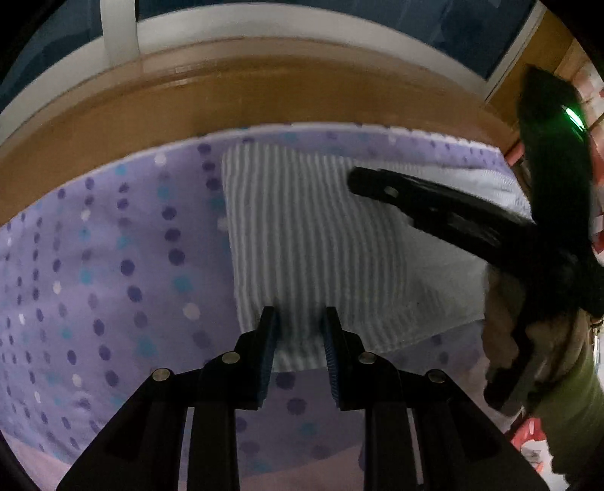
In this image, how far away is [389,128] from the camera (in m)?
0.25

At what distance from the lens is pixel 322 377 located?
0.469 feet

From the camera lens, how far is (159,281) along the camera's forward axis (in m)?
0.15

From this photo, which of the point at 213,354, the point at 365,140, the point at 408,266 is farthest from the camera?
the point at 365,140

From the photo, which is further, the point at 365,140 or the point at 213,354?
the point at 365,140

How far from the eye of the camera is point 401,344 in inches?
6.12

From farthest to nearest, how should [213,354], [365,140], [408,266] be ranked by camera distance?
[365,140] → [408,266] → [213,354]

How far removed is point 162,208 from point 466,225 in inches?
8.50

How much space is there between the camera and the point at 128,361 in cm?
12.3

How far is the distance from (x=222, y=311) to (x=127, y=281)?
8.2cm

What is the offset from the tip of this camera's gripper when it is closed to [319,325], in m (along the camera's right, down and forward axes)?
(0.012, 0.009, 0.011)

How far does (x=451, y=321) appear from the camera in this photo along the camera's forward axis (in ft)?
0.56

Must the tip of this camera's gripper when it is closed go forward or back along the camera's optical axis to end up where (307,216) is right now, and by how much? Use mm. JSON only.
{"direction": "forward", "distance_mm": 30}

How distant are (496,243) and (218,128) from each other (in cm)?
24.3

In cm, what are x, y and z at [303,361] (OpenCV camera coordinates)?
(0.2, 6.7, 13.5)

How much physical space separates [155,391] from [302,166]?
0.592ft

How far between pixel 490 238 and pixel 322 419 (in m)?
0.15

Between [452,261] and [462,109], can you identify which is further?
[462,109]

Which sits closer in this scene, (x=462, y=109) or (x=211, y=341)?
(x=211, y=341)

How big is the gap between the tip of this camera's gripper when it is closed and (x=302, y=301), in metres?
0.01

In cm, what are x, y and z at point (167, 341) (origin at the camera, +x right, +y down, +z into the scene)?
(-9.3, 6.0, 13.5)

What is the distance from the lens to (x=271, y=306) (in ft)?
0.41

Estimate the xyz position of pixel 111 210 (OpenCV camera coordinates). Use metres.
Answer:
(-0.170, -0.041, 0.155)

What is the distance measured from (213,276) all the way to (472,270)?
9.69 inches

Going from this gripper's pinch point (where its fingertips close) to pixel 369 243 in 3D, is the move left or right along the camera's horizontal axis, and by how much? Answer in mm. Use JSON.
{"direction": "right", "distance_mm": 49}

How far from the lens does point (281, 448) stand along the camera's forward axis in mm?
118

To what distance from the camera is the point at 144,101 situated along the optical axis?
131 millimetres
